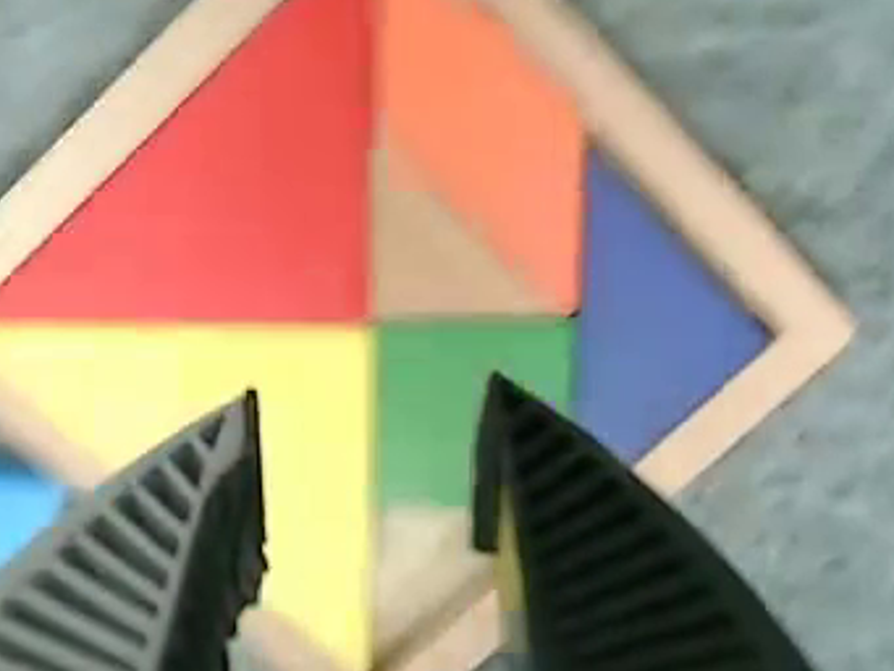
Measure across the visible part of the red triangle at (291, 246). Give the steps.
Real size ≈ 4.6 cm
Opposite edges: (166, 123), (364, 318)
Size in the image = √((364 − 166)² + (318 − 123)²) = 278 px
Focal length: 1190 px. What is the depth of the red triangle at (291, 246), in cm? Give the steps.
Distance from the camera = focal length × real size / size in the image = 1190 × 4.6 / 278 = 19.7 cm
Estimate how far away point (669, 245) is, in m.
0.200
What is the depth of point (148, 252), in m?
0.197
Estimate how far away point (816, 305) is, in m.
0.201
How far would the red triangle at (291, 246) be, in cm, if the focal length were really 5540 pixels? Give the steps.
Distance from the camera = focal length × real size / size in the image = 5540 × 4.6 / 278 = 91.7 cm
